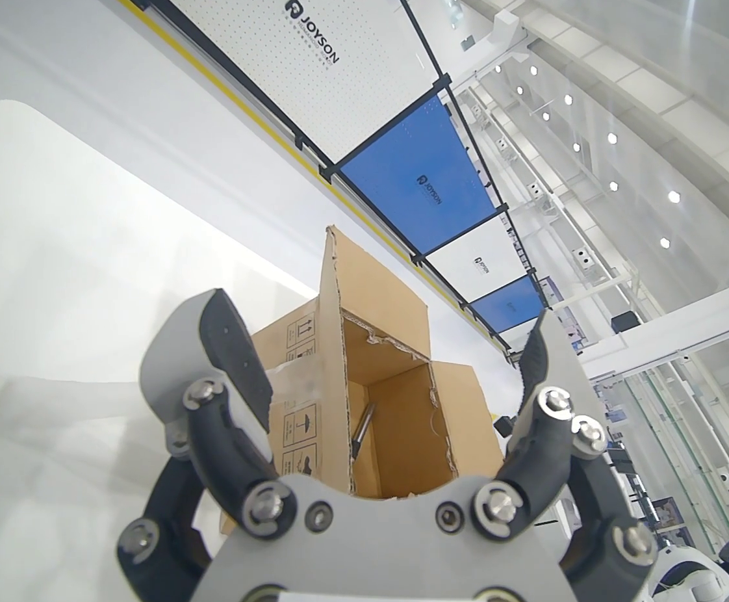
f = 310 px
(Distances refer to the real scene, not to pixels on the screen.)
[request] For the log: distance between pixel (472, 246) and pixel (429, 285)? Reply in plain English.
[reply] Between pixel (472, 246) and pixel (429, 285), the distance is 0.65 m.
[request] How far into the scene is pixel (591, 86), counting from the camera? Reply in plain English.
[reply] Seen from the camera, pixel (591, 86) lies at a depth of 4.98 m.
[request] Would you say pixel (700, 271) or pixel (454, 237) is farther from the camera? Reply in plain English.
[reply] Of pixel (700, 271) and pixel (454, 237), the one farther from the camera is pixel (700, 271).
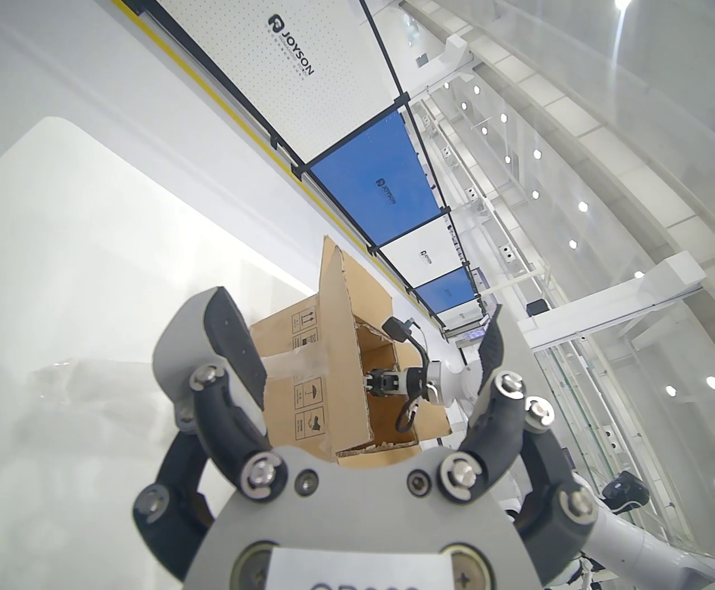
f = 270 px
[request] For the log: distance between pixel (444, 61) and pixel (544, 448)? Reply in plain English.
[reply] Between pixel (444, 61) and pixel (544, 448), the distance is 7.54 m.
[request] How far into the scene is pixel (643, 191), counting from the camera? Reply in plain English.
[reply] Seen from the camera, pixel (643, 191) lies at a depth of 4.03 m.
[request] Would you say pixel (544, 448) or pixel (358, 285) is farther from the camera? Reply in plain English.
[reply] Of pixel (544, 448) and pixel (358, 285), the one farther from the camera is pixel (358, 285).
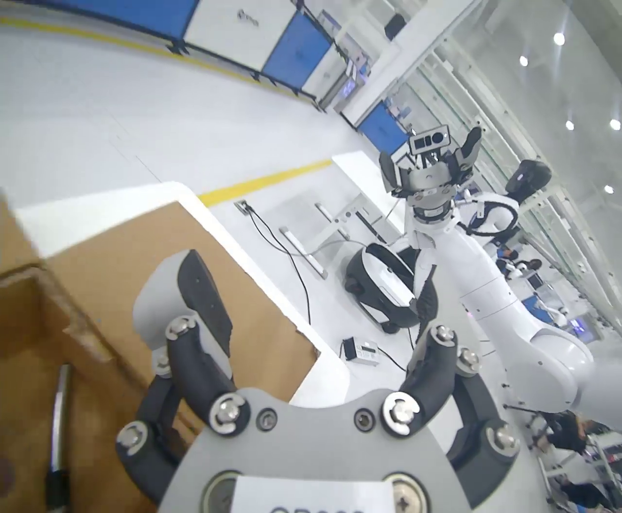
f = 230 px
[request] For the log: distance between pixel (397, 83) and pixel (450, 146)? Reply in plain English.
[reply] Between pixel (397, 83) and pixel (450, 146), the distance is 6.27 m.
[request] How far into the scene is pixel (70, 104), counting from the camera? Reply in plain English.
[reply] Seen from the camera, pixel (70, 104) lies at a depth of 1.10 m.
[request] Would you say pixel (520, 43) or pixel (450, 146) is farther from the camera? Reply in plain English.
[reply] Of pixel (520, 43) and pixel (450, 146), the one farther from the camera is pixel (520, 43).
